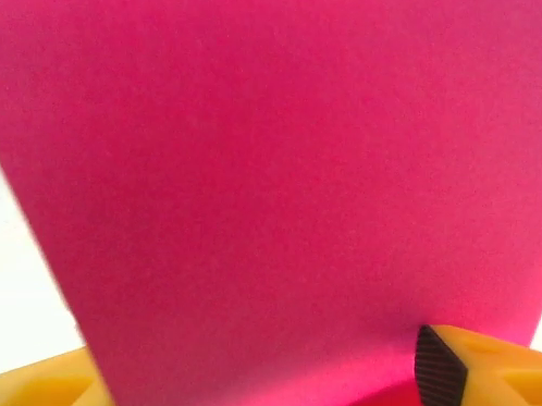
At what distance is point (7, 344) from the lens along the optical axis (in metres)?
0.144

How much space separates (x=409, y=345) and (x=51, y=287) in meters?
0.104

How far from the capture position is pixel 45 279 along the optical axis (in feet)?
0.430

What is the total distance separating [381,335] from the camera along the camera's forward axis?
3.56 inches

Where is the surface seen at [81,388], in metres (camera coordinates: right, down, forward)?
(-0.032, 0.031, 0.073)

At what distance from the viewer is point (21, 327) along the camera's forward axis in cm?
14.0

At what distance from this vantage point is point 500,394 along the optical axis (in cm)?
6.2

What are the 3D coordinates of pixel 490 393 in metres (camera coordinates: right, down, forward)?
(0.032, 0.028, 0.062)

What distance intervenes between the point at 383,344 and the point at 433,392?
0.52 inches

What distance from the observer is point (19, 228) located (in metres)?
0.123

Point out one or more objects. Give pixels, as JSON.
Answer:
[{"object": "pink paper plane", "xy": [295, 142]}]

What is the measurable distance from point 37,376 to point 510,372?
0.078m

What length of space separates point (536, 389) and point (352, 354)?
3.3 centimetres

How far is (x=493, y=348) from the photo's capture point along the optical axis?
0.248 ft

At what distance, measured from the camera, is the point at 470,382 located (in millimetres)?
67
